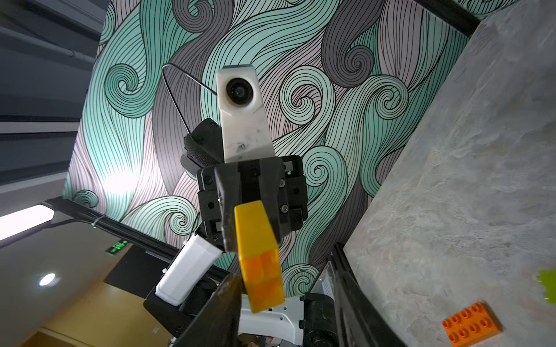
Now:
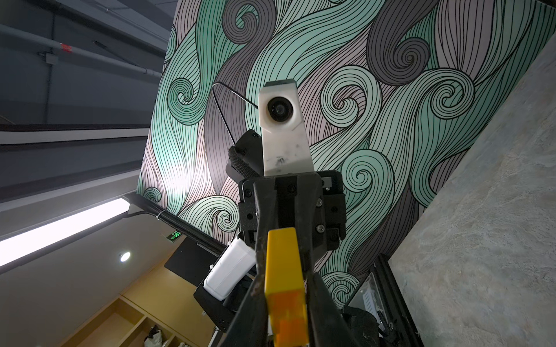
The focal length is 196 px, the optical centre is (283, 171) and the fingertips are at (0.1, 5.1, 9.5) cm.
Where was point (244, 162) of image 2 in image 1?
[202, 150]
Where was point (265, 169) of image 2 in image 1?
[226, 156]
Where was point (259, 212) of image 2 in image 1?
[223, 193]
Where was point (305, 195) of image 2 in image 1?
[268, 175]
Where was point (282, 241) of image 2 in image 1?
[251, 212]
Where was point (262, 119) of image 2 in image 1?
[221, 101]
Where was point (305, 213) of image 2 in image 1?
[270, 189]
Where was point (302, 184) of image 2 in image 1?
[265, 165]
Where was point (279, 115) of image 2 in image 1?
[238, 97]
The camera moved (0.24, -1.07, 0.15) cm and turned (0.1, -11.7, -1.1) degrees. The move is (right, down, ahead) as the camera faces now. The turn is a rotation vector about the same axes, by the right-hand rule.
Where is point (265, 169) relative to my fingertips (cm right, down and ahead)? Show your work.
Match in image 1: (226, 156)
Lens distortion: small, but non-square pixels can throw off triangulation
Depth ≈ 19.1 cm
Right of the camera = (x - centre x) * depth / focal length = (265 - 283) * 19.1 / 196 = -1.8 cm
Down from the camera = (y - centre y) * depth / focal length = (169 - 171) * 19.1 / 196 = -0.2 cm
From the fingertips = (right, down, depth) - fingertips = (-1.8, -0.2, 19.1) - (0.1, 5.1, 9.5) = (-1.9, -5.3, 9.6) cm
Between the fingers? no
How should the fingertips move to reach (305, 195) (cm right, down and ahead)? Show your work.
Match in image 1: (268, 175)
Lens distortion: small, but non-square pixels can throw off triangulation
Depth ≈ 15.6 cm
Right of the camera = (x - centre x) * depth / focal length = (305 - 283) * 15.6 / 196 = 1.8 cm
Down from the camera = (y - centre y) * depth / focal length = (195 - 171) * 15.6 / 196 = 1.9 cm
From the fingertips = (right, down, depth) - fingertips = (1.8, 1.9, 15.6) - (0.1, 5.1, 9.5) = (1.7, -3.2, 6.1) cm
Between the fingers? no
